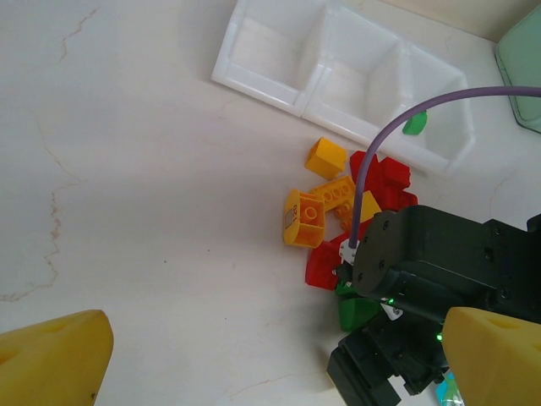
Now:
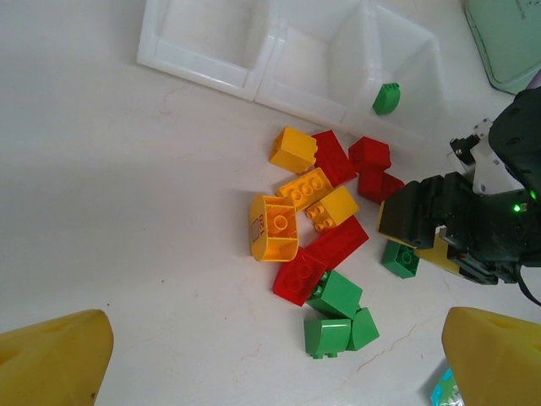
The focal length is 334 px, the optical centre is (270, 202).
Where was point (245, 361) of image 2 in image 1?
[270, 326]
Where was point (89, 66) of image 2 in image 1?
[170, 76]
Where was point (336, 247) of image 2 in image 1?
hidden
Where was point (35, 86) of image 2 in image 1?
[131, 88]
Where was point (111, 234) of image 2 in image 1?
[174, 206]
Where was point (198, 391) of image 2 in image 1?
[229, 341]
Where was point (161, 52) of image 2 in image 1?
[228, 70]
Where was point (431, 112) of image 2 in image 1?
[454, 140]
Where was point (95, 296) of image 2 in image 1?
[157, 251]
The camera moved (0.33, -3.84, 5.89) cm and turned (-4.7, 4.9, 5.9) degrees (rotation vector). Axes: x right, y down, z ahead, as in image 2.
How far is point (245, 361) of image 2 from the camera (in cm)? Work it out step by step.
In image 1: (270, 326)
Lens distortion: small
With the camera's turn undone = (270, 326) rotated by (4.7, -4.9, -5.9) degrees = (253, 297)
Parallax in y = 297 - 361 = -64 px
Pixels from centre = 297 - 202 = 95 px
Depth = (focal length * move down - pixels from centre * move ahead) / parallax = (334 * (-3.84) - 95 * 5.89) / (-64) = (-1282.56 - 559.55) / (-64) = -1842.11 / (-64) = 28.8 cm
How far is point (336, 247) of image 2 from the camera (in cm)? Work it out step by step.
In image 1: hidden, so can't triangulate
Depth ~ 33.6 cm
